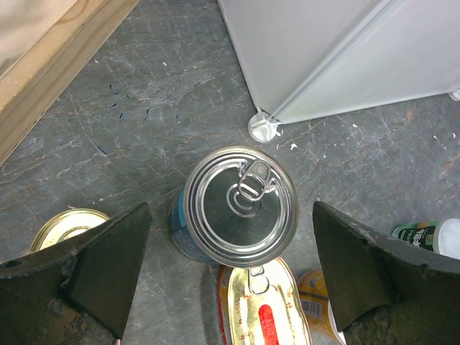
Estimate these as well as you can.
**Suppose a lens blur is added that grows stronger with distance from the camera. Which of the green-label white-lidded can at column 438, row 236 or the floor can at column 233, row 215 would be more blurred?**
the green-label white-lidded can

**Which of the floor can at column 233, row 215 or the green-label white-lidded can at column 438, row 236 could the wrist camera touch with a shorter straight move?**
the floor can

**If the photo were cut vertically halfway between the floor can at column 233, row 215 and the green-label white-lidded can at column 438, row 236, would the floor can at column 233, row 215 be on the left or right piece?**
left

**If the orange can at column 312, row 289 and the green-label white-lidded can at column 438, row 236 traded places in a tray, with the orange can at column 312, row 289 moving to where the green-label white-lidded can at column 438, row 236 is, which way in the image would the orange can at column 312, row 289 move, left or right?**
right

**After giving the photo a quarter turn to the right, is the gripper below or above the orange can at column 312, row 289?**
above

